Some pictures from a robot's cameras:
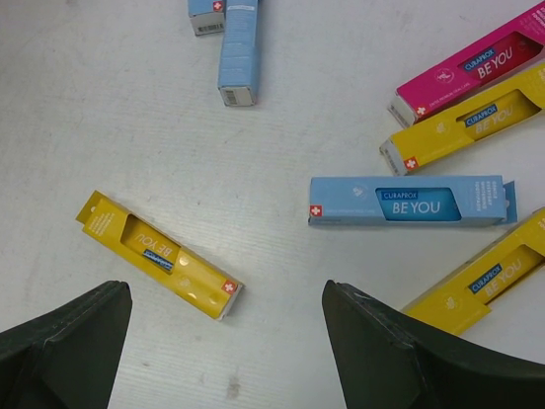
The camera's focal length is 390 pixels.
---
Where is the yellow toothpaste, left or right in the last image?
right
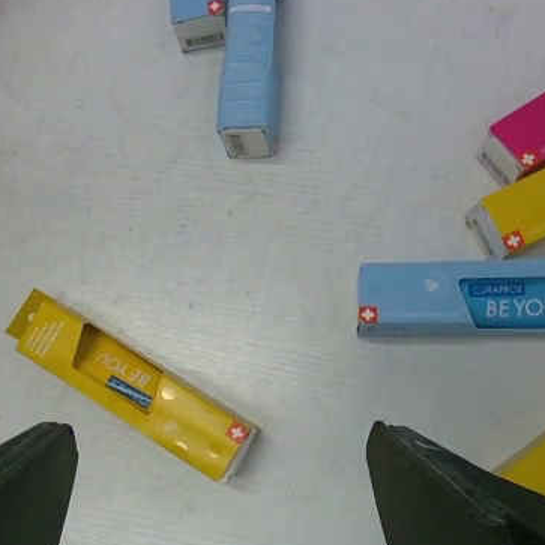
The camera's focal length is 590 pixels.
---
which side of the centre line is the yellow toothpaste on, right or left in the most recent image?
left
